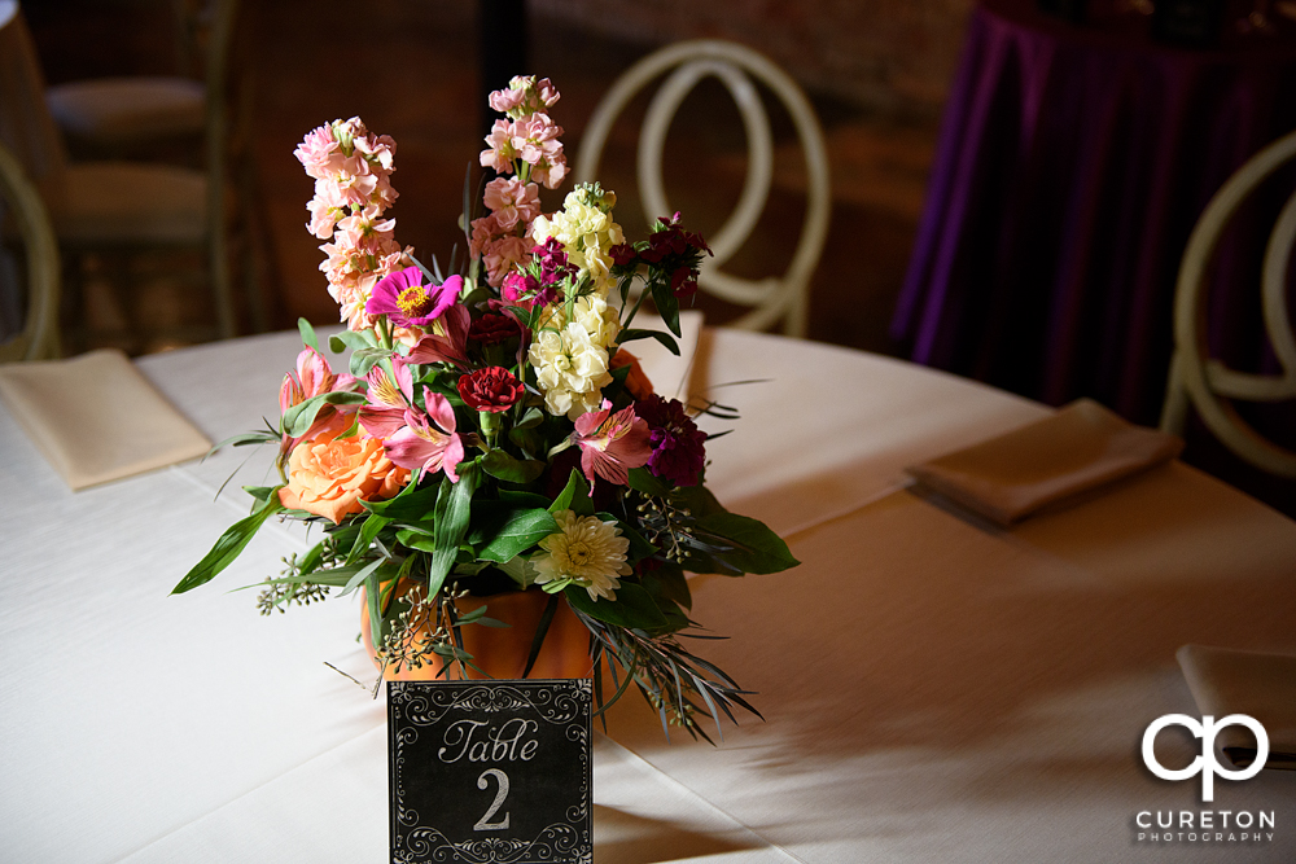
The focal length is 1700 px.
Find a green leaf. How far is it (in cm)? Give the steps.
Location: (451, 522)
Edges: (432, 596), (467, 463)
Size in the image = sqrt((467 - 432)^2 + (596 - 463)^2) = 138 px
Real size ≈ 9.4 cm
Distance = focal length * real size / size in the image = 1700 * 9.4 / 138 = 115.8 cm
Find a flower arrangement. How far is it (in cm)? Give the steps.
Location: (502, 425)
Edges: (357, 119), (611, 700)
Size in the image = sqrt((611 - 357)^2 + (700 - 119)^2) = 634 px
Real size ≈ 43.6 cm
Distance = focal length * real size / size in the image = 1700 * 43.6 / 634 = 116.9 cm
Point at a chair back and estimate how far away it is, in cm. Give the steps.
Location: (757, 169)
Edges: (661, 49), (804, 334)
Size in the image = sqrt((804 - 661)^2 + (334 - 49)^2) = 319 px
Real size ≈ 41.6 cm
Distance = focal length * real size / size in the image = 1700 * 41.6 / 319 = 221.7 cm
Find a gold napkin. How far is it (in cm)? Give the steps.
Location: (1045, 461)
Edges: (920, 482), (1177, 438)
Size in the image = sqrt((1177 - 920)^2 + (482 - 438)^2) = 261 px
Real size ≈ 24.5 cm
Distance = focal length * real size / size in the image = 1700 * 24.5 / 261 = 159.6 cm
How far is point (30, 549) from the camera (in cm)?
145.3
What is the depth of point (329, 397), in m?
1.194
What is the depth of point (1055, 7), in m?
3.018
